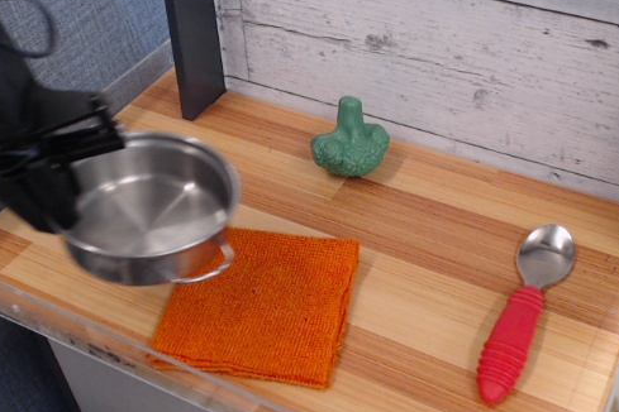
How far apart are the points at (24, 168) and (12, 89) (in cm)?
4.3
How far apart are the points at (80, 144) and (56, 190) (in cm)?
2.7
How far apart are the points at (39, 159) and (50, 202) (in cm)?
5.1
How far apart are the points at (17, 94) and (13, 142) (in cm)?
2.2
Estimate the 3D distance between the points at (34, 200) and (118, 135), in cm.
6.0
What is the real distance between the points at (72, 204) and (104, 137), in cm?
4.2
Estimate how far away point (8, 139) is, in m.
0.347
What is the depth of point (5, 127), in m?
0.341
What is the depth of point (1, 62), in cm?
34.0
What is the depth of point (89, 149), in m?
0.369
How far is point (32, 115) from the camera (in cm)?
35.4
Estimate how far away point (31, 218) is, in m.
0.387
